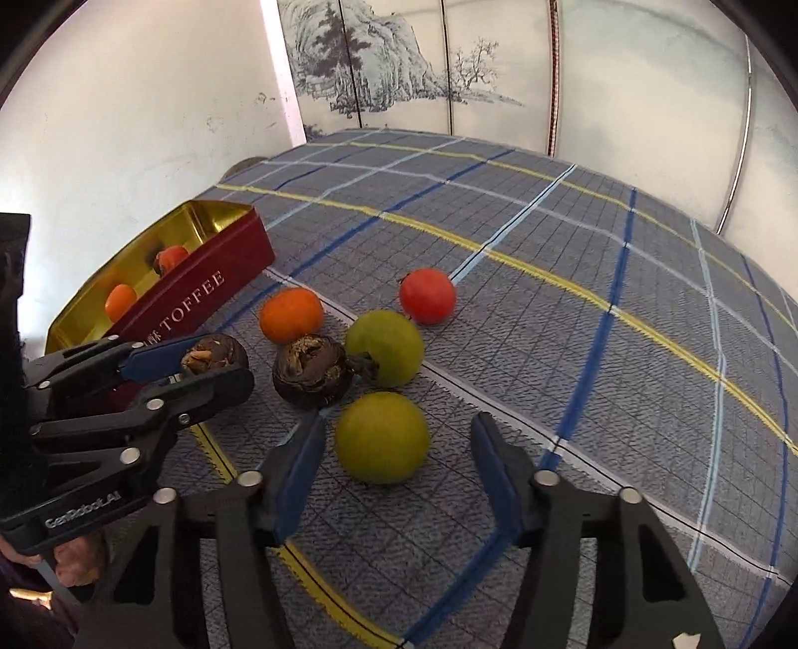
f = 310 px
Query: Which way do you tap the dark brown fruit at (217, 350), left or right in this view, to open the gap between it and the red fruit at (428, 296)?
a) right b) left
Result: b
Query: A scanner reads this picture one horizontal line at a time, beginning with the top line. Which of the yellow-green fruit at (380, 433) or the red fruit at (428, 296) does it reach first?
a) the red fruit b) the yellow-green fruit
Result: a
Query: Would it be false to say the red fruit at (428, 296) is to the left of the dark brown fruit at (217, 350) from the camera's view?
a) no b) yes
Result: b
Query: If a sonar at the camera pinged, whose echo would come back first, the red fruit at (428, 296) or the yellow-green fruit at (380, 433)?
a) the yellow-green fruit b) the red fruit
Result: a
